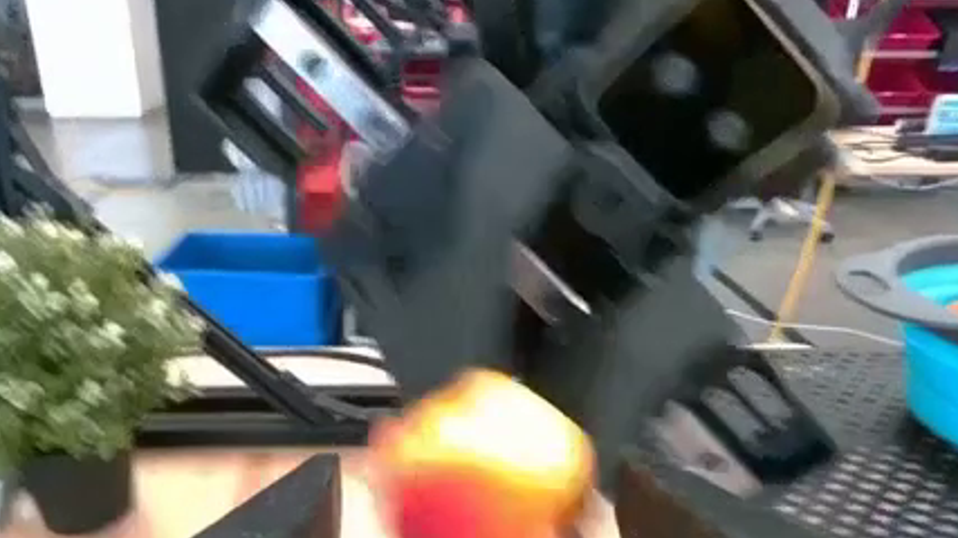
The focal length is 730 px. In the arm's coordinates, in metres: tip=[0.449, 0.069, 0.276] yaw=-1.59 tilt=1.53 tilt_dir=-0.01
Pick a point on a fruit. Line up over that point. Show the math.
Fruit: at (485, 471)
Spot straight below the gripper: (476, 481)
Gap right in the picture ≈ 0.000 m
Gap up in the picture ≈ -0.007 m
Picture right, in the arm's axes = (cos(yaw), sin(yaw)) = (cos(-1.59), sin(-1.59)) = (-0.019, -1.000)
Picture up, in the arm's axes = (-sin(yaw), cos(yaw)) = (1.000, -0.019)
Move = gap right × picture right + gap up × picture up = 0.000 × (-0.019, -1.000) + (-0.007) × (1.000, -0.019) = (-0.007, 0.000) m
New position = tip + move = (0.449, 0.069) + (-0.007, 0.000) = (0.442, 0.069) m
Length of the move = √((-0.007)² + 0.000²) = 0.007 m
Lined up before the move (within 0.02 m)? 0.007 < 0.02, so yes
